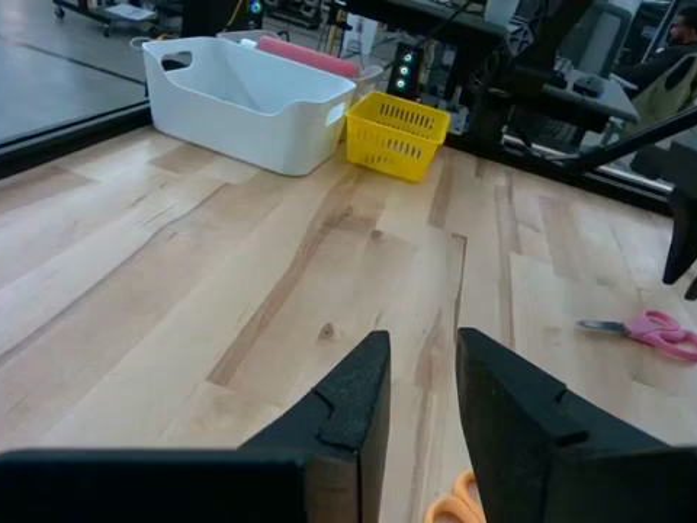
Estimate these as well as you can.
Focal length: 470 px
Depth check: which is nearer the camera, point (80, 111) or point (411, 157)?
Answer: Point (411, 157)
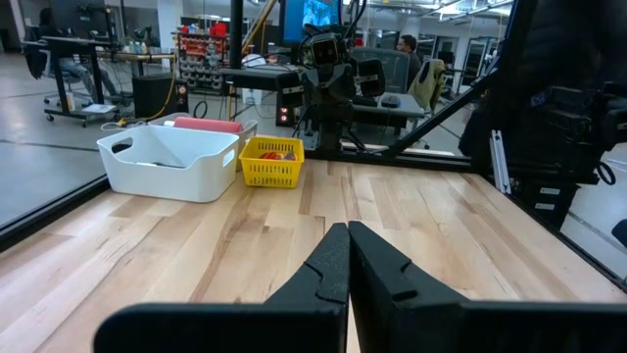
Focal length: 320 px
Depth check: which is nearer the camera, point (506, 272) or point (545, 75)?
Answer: Point (506, 272)
